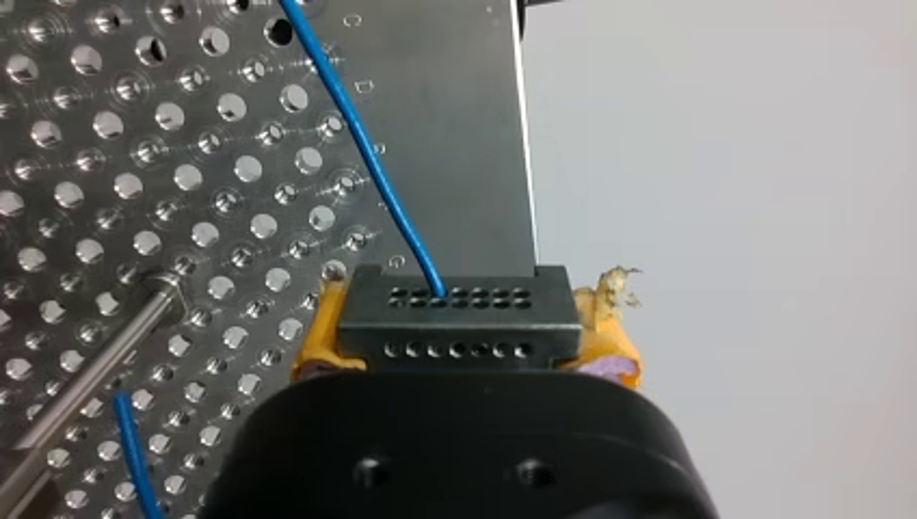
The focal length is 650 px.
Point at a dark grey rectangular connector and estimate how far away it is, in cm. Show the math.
Position in the image: (504, 321)
Edges: (342, 317), (576, 317)
Size in the image = 576 - 342 = 234 px
True size ≈ 4.4 cm
Distance from the camera = focal length · true size / size in the image = 650 · 4.4 / 234 = 12.2 cm
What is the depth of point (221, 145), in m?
0.212
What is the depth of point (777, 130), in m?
0.275
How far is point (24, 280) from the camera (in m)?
0.225
